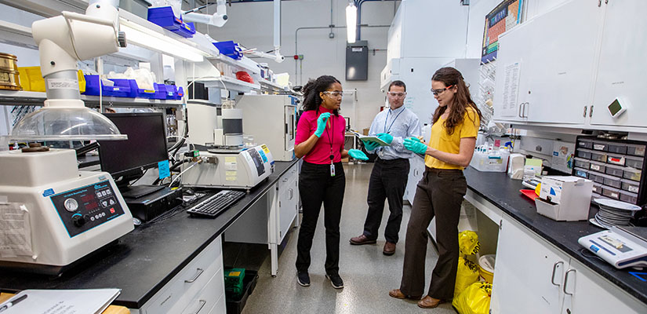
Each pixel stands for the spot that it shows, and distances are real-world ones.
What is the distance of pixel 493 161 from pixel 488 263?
820 mm

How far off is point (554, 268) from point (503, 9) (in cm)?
270

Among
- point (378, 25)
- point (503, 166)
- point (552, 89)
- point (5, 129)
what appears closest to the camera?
point (552, 89)

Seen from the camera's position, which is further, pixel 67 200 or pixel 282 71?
pixel 282 71

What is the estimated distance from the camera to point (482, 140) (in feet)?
10.1

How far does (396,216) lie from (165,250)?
2.05 meters

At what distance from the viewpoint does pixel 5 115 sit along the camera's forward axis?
276 cm

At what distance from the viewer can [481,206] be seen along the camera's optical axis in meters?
1.87

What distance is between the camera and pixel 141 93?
1577 millimetres

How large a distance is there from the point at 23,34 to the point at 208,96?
128cm

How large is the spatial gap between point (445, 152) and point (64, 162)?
68.6 inches

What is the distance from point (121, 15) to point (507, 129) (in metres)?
3.07

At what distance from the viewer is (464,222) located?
8.21 feet

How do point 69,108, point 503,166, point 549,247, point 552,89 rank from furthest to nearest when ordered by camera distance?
1. point 503,166
2. point 552,89
3. point 549,247
4. point 69,108

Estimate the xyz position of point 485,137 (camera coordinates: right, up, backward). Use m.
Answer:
(1.69, 0.20, -3.03)

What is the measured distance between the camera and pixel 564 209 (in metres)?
1.34

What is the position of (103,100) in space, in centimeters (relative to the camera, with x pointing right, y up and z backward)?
(-107, 28, -142)

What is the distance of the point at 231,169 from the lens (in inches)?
73.0

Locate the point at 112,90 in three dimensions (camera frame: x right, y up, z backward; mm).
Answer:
(-1027, 323, -1416)

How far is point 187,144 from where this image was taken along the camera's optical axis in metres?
2.12

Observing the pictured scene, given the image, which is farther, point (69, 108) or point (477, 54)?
point (477, 54)

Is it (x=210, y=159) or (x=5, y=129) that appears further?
(x=5, y=129)

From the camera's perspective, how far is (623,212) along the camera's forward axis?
1227mm
